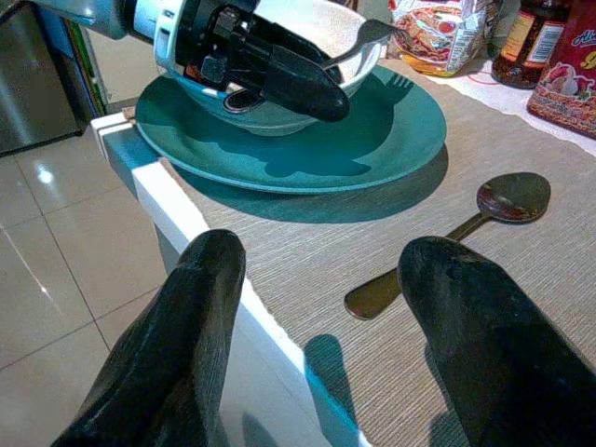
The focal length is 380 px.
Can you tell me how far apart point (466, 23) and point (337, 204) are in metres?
0.308

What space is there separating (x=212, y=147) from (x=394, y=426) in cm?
22.1

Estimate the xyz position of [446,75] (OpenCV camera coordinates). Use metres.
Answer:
(0.178, -0.172, 0.453)

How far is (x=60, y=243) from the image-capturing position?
122.5 cm

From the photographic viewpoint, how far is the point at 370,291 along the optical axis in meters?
0.202

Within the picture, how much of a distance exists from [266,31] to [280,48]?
0.106 feet

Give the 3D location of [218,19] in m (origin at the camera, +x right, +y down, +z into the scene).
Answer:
(-0.043, -0.108, 0.203)

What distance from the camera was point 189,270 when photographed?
0.255 ft

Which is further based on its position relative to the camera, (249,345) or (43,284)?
(43,284)

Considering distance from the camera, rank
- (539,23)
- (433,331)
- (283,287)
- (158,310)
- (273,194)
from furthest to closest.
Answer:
(539,23)
(273,194)
(283,287)
(433,331)
(158,310)

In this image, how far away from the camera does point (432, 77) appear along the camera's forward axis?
17.93 inches

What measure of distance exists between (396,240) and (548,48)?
0.342 m

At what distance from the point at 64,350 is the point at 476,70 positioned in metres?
1.104

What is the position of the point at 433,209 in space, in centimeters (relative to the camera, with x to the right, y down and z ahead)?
(9.2, -0.7, 25.6)

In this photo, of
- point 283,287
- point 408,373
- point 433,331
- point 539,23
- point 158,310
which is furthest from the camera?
point 539,23

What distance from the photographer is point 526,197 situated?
0.263m

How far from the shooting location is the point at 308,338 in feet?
0.595

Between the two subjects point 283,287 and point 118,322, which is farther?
point 118,322

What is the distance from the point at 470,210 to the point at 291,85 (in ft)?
0.483

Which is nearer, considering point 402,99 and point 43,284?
point 402,99

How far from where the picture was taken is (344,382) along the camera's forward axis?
167 millimetres

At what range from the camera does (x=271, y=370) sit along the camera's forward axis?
0.628 feet

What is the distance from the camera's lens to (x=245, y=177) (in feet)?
0.847
